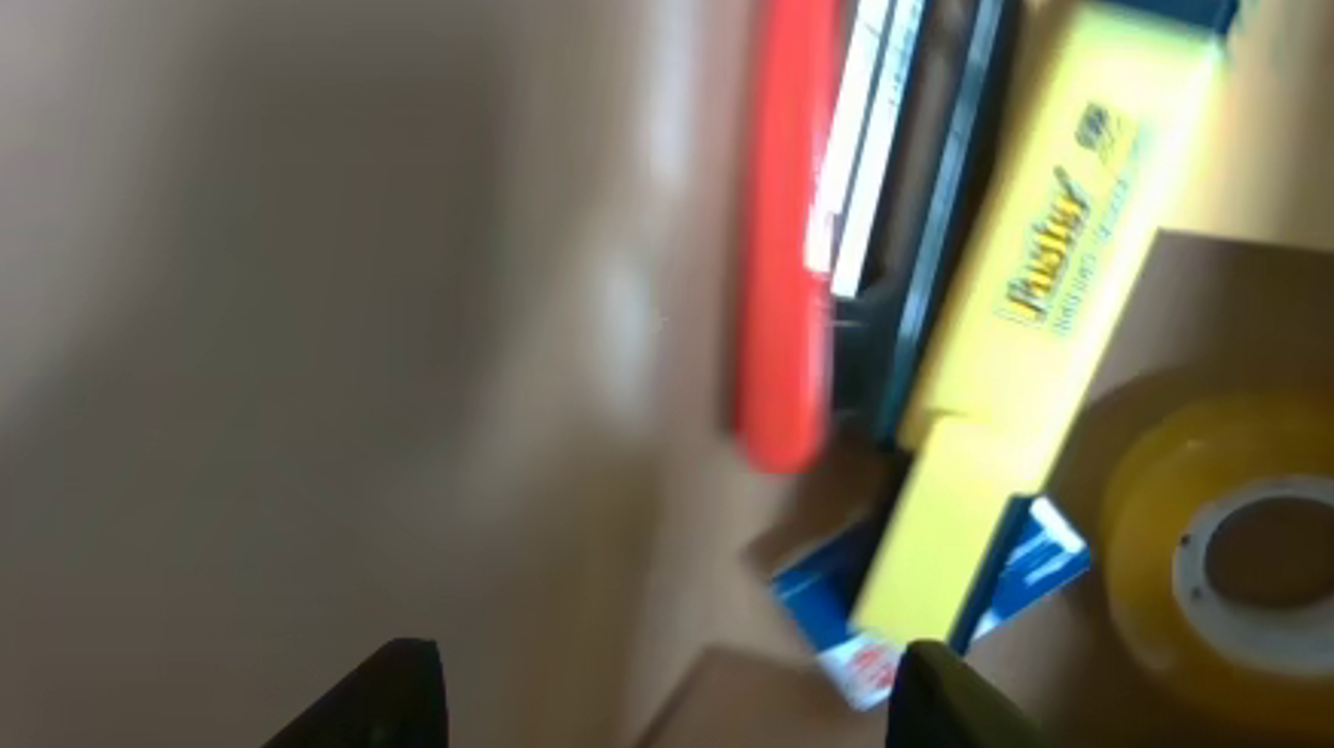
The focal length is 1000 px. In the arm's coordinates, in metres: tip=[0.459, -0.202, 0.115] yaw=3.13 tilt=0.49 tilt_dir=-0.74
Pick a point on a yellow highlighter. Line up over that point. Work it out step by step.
Yellow highlighter: pixel (1109, 111)
Where the gripper would land: (865, 432)
Gap right in the image ≈ 0.040 m
Gap up in the image ≈ 0.060 m
Image right, in the arm's axes = (cos(yaw), sin(yaw)) = (cos(3.13), sin(3.13)) = (-1.000, 0.012)
Image up, in the arm's axes = (-sin(yaw), cos(yaw)) = (-0.012, -1.000)
Move = gap right × image right + gap up × image up = 0.040 × (-1.000, 0.012) + 0.060 × (-0.012, -1.000) = (-0.041, -0.060) m
Goal = tip + move = (0.459, -0.202) + (-0.041, -0.060) = (0.418, -0.262) m
Distance to move = √((-0.041)² + (-0.060)²) = 0.073 m
Lined up before moving (within 0.02 m)? 0.073 ≥ 0.02, so no
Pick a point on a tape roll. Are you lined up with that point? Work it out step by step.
Tape roll: pixel (1332, 670)
Where the gripper would land: (865, 432)
Gap right in the image ≈ 0.080 m
Gap up in the image ≈ -0.029 m
Image right, in the arm's axes = (cos(yaw), sin(yaw)) = (cos(3.13), sin(3.13)) = (-1.000, 0.012)
Image up, in the arm's axes = (-sin(yaw), cos(yaw)) = (-0.012, -1.000)
Move = gap right × image right + gap up × image up = 0.080 × (-1.000, 0.012) + (-0.029) × (-0.012, -1.000) = (-0.080, 0.030) m
Goal = tip + move = (0.459, -0.202) + (-0.080, 0.030) = (0.379, -0.172) m
Distance to move = √((-0.080)² + 0.030²) = 0.085 m
Lined up (within 0.02 m)? 0.085 ≥ 0.02, so no
